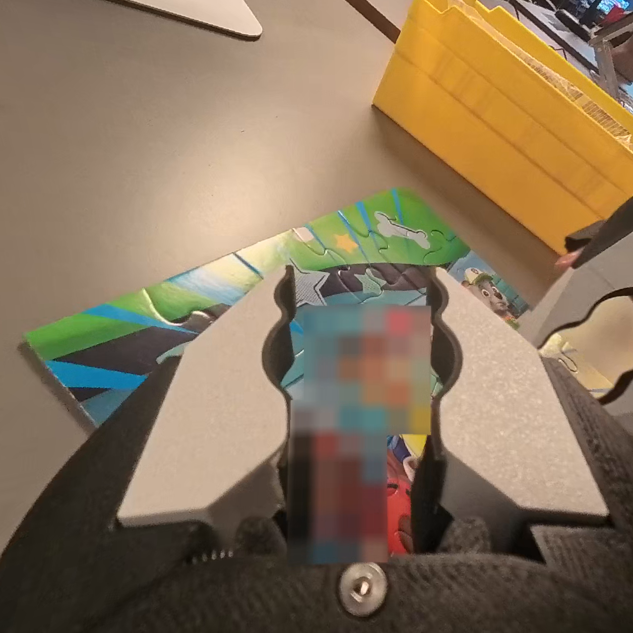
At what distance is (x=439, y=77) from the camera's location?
33.1cm

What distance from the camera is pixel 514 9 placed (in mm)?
1356

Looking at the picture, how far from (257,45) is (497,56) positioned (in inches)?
7.80

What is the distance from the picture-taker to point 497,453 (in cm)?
6.8

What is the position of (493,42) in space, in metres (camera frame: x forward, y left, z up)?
(0.293, -0.139, 0.211)

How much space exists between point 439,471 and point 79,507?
6.0 centimetres

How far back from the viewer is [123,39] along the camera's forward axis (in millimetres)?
273

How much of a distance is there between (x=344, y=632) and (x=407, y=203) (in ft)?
0.955

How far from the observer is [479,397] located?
0.079 meters

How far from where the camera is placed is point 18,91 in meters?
0.212

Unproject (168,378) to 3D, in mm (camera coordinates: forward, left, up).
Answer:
(92, 30, -13)

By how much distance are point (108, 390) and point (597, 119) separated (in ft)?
1.257

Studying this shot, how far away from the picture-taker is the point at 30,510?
2.74 inches

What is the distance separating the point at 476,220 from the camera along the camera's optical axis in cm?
33.4

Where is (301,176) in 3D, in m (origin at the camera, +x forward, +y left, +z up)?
(0.266, 0.006, 0.092)

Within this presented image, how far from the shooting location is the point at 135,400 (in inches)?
3.42
